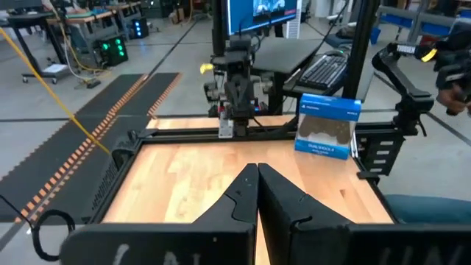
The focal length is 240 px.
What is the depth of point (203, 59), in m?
4.626
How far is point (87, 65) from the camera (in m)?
4.287
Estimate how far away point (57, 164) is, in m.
2.130
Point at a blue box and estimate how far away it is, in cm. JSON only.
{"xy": [329, 113], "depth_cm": 71.4}
